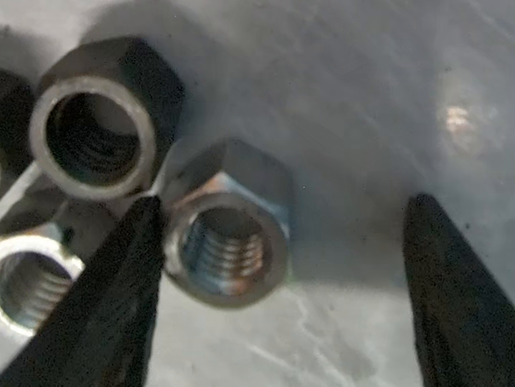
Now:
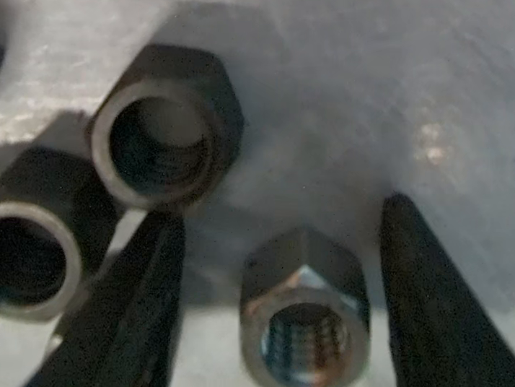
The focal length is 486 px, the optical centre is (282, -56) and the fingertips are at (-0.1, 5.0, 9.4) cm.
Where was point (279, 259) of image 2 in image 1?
[203, 168]
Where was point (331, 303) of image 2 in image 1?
[247, 208]
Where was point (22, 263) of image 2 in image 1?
out of view
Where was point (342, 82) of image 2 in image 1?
out of view
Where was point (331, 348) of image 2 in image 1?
[255, 260]
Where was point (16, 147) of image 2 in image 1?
out of view
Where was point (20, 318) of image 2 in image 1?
out of view
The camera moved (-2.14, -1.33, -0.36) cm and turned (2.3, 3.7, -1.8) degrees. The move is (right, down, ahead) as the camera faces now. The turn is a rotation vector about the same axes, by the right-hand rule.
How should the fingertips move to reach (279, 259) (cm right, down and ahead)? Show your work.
Match in image 1: (203, 168)
Lens distortion: small
Without the rotation = (203, 168) rotated by (-2.3, -3.7, 1.8) degrees = (161, 192)
Shift in x = 161 - 279 = -118 px
Pixels from centre = 161 - 282 = -121 px
Depth = (focal length * move right - pixels from centre * move ahead) / shift = (486 * (-2.14) - (-121) * (-0.36)) / (-118) = (-1040.04 - 43.56) / (-118) = -1083.6 / (-118) = 9.2 cm
Right of the camera ≈ -0.1 cm
Down from the camera ≈ 5.6 cm
Offset = (right, down, depth) - fingertips = (-0.1, 5.6, 9.2) - (-0.1, 5.0, 9.4) = (0.0, 0.6, -0.2) cm
Between the fingers? yes
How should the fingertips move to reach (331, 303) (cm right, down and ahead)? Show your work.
Match in image 1: (247, 208)
Lens distortion: small
Without the rotation = (247, 208) rotated by (-2.3, -3.7, 1.8) degrees = (205, 234)
Shift in x = 205 - 331 = -126 px
Pixels from centre = 205 - 282 = -77 px
Depth = (focal length * move right - pixels from centre * move ahead) / shift = (486 * (-2.14) - (-77) * (-0.36)) / (-126) = (-1040.04 - 27.72) / (-126) = -1067.76 / (-126) = 8.5 cm
Right of the camera ≈ 0.9 cm
Down from the camera ≈ 5.9 cm
Offset = (right, down, depth) - fingertips = (0.9, 5.9, 8.5) - (-0.1, 5.0, 9.4) = (1.0, 0.9, -0.9) cm
Between the fingers? yes
